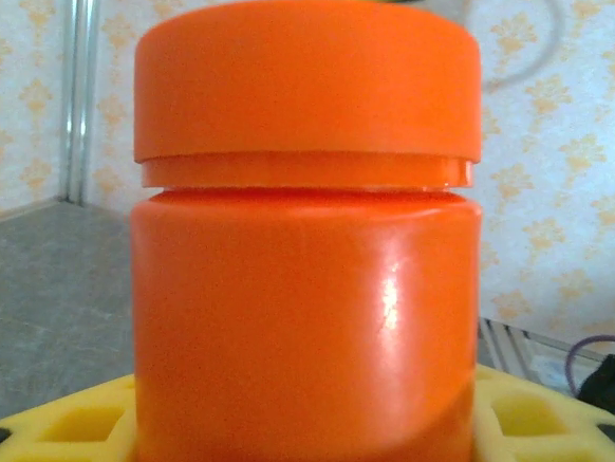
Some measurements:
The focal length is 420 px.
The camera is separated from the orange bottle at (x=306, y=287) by 0.05 m.
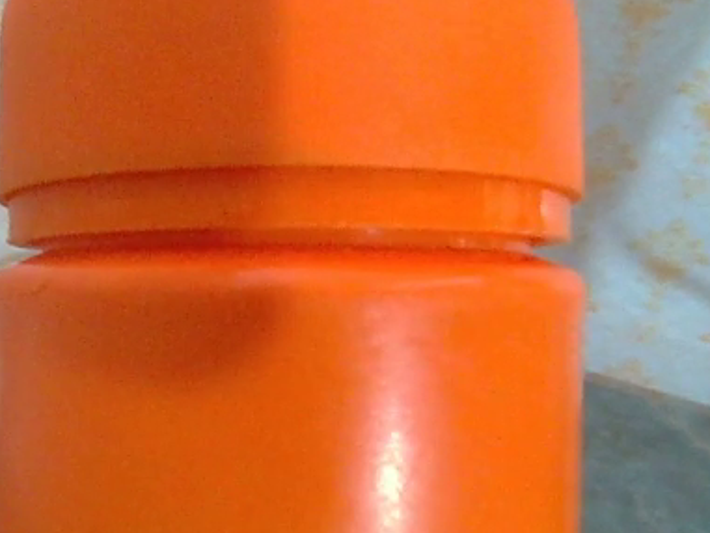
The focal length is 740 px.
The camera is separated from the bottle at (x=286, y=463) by 0.05 m.
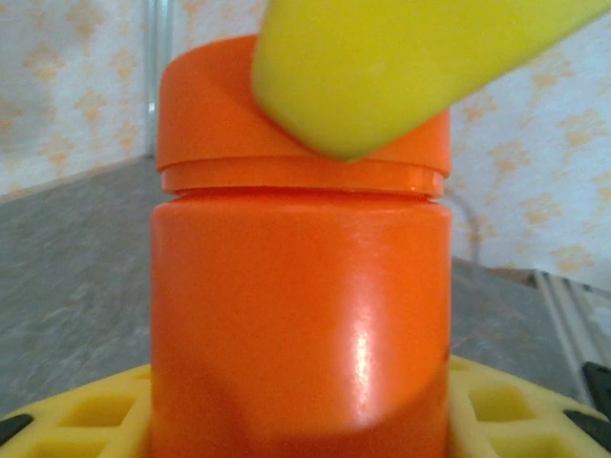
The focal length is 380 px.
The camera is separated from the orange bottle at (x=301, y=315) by 0.05 m.
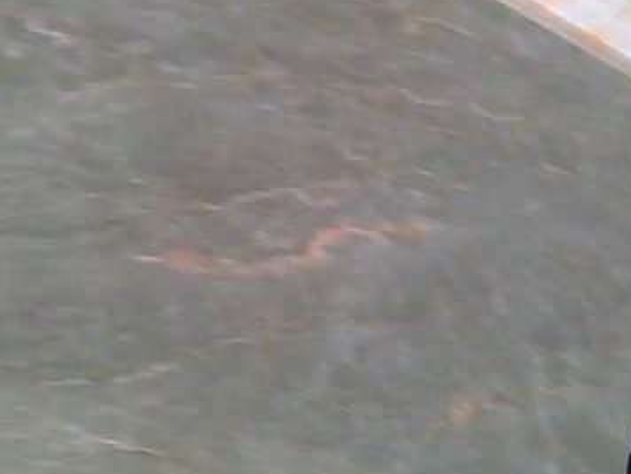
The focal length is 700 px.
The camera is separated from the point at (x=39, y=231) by 0.29 m.
